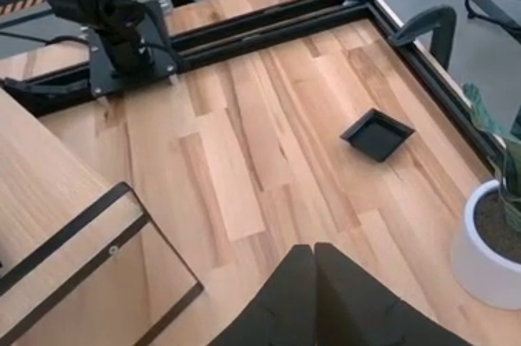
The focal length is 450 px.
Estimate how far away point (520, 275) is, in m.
0.343
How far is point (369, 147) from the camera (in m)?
0.523
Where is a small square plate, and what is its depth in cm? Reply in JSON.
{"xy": [377, 133], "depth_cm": 53.3}
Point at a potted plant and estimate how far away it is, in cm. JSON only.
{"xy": [520, 236], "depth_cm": 36.1}
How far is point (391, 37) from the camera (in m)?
0.608
